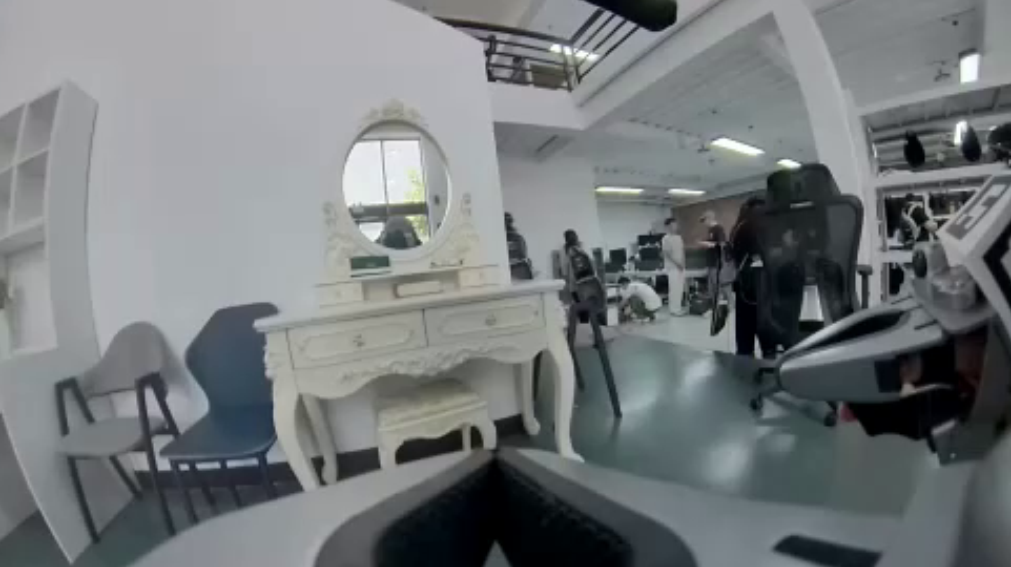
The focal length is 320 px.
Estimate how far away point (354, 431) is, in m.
1.193
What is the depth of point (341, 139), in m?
1.063
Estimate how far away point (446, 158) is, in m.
1.197
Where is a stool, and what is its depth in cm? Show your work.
Location: (429, 410)
Endpoints: (376, 431), (487, 410)
Apparent size = √((487 - 376)² + (431 - 410)²) = 113 px
Physical size ≈ 33.7 cm
Depth = focal length · physical size / apparent size = 320 · 33.7 / 113 = 95.4 cm
